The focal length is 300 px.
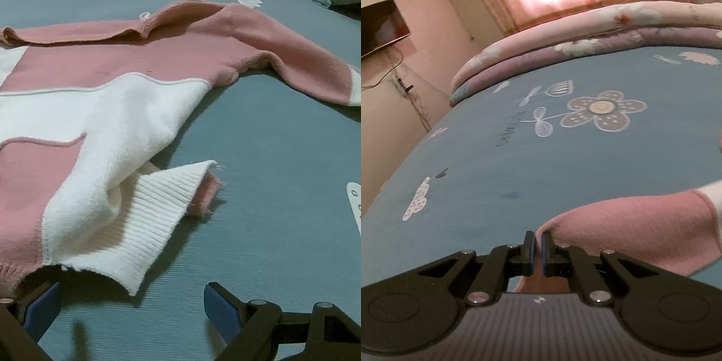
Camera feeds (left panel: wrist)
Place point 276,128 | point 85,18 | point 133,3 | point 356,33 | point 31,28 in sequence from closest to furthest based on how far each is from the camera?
1. point 276,128
2. point 31,28
3. point 85,18
4. point 133,3
5. point 356,33

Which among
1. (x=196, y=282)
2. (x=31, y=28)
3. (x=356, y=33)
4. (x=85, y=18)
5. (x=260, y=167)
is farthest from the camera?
(x=356, y=33)

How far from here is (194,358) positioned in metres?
0.155

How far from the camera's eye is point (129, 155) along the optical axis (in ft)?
0.624

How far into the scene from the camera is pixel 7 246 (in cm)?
14.0

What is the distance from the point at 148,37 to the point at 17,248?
347mm

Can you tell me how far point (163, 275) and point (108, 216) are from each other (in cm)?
5.9

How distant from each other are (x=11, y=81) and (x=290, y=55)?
347mm

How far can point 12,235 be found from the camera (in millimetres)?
141

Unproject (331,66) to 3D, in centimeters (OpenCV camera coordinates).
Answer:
(19.4, -14.7, 32.9)

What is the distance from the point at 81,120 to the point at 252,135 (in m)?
0.159

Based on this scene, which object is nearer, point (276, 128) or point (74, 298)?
point (74, 298)

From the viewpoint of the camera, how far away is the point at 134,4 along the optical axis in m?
0.514

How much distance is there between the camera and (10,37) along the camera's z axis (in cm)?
34.9

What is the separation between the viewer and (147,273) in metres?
0.185

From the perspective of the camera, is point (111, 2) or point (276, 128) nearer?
point (276, 128)

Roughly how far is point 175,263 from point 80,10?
1.665ft

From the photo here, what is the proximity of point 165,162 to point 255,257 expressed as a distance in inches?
4.08

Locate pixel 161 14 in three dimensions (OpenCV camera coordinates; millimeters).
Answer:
(-18, -233, 377)

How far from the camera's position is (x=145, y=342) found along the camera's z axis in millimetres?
158

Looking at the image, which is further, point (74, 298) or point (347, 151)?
point (347, 151)

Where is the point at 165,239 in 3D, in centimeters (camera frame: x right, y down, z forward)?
(-0.9, 3.5, 17.9)

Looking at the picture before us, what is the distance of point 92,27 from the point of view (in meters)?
0.390
